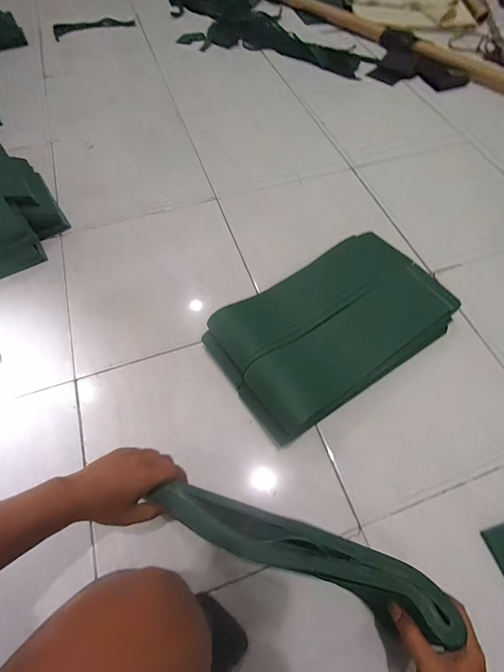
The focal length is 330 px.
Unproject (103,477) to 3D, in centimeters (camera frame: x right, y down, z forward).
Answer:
(-18.0, 17.1, 39.9)

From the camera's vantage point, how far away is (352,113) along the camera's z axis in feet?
3.377

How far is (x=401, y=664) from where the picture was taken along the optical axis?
17.38 inches

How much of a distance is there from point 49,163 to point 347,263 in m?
0.881

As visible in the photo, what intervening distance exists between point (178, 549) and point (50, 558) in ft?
0.596

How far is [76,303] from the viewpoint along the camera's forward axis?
0.707m

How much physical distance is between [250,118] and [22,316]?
871 mm

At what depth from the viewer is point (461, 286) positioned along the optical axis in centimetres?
73.7

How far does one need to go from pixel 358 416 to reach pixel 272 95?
1.076 metres

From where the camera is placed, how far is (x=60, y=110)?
105.9 centimetres

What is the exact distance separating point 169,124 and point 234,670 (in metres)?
1.250

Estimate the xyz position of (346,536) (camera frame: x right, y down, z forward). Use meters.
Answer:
(0.145, 0.309, 0.508)

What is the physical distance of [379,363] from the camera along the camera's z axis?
590 millimetres

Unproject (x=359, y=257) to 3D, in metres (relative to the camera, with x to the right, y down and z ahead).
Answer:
(0.217, -0.159, 0.665)

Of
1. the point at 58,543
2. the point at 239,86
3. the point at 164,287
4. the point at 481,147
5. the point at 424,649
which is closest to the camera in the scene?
the point at 424,649

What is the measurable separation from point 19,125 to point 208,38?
0.770 m

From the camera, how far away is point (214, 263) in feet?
2.533

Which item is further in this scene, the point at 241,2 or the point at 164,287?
the point at 241,2

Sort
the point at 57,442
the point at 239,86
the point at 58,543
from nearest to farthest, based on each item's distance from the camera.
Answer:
the point at 58,543, the point at 57,442, the point at 239,86

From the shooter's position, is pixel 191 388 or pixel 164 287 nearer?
pixel 191 388

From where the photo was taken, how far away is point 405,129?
0.984 meters

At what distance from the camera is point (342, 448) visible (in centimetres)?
59.1

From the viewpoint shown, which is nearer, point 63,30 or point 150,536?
point 150,536
